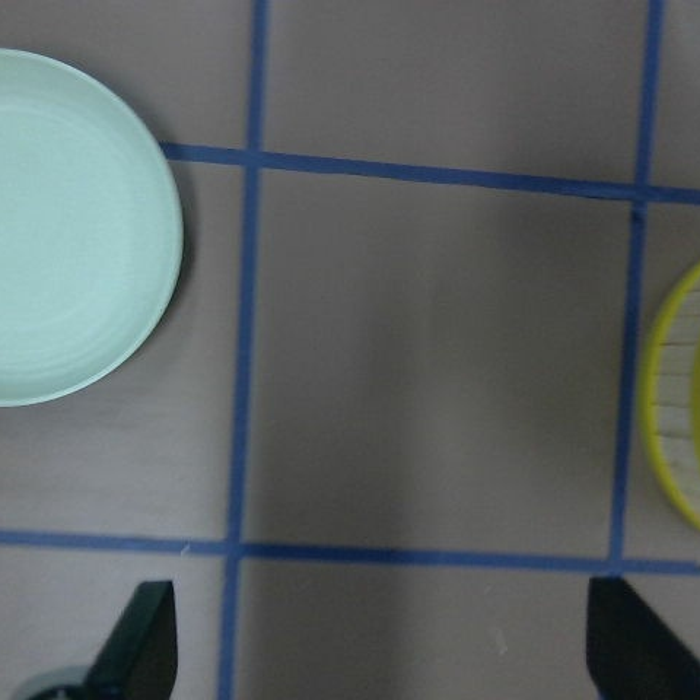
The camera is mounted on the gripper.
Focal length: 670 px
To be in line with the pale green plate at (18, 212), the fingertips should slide 195 mm left.
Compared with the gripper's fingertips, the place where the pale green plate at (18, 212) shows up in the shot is higher.
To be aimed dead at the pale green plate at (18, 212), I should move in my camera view up.
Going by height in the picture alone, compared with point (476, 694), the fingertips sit higher.
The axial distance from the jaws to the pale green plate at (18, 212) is 254 mm.
